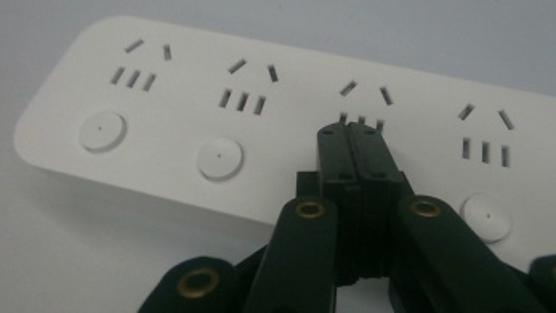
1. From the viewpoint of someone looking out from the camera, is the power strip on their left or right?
Left
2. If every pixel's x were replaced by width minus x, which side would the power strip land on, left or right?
Right
